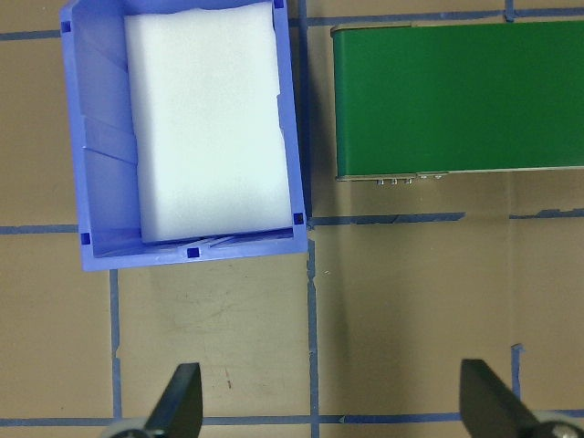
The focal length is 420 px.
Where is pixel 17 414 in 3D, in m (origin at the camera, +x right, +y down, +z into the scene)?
(-0.346, 0.243, 0.523)

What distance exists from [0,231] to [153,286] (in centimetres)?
20.5

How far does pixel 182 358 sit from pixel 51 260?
0.202 meters

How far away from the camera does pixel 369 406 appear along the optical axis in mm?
504

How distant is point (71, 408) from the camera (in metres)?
0.520

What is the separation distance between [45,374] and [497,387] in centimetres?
56.2

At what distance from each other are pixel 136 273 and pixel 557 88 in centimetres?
50.4

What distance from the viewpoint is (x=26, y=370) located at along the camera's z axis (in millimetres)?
522

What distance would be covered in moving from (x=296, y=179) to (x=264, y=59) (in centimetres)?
17.8

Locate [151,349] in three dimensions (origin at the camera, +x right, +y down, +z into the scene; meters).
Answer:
(-0.176, 0.159, 0.515)

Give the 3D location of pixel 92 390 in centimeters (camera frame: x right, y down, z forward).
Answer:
(-24.9, 21.0, 51.8)

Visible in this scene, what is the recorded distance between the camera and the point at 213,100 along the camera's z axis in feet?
1.552

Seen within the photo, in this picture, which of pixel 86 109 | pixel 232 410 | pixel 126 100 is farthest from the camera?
pixel 232 410

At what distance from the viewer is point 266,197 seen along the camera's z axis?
471mm

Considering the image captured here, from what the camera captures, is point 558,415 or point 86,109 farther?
point 558,415

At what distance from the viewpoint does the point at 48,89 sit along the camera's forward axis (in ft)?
1.698

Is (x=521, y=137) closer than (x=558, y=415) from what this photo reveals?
Yes

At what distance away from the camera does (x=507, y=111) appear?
42.1 cm

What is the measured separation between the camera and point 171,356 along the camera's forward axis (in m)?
0.514

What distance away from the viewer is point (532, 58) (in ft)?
1.379

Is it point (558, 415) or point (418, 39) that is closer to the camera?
point (418, 39)

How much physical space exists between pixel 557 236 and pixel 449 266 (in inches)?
5.14

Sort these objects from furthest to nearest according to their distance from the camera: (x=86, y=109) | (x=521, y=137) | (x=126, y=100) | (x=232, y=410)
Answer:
(x=232, y=410)
(x=126, y=100)
(x=521, y=137)
(x=86, y=109)
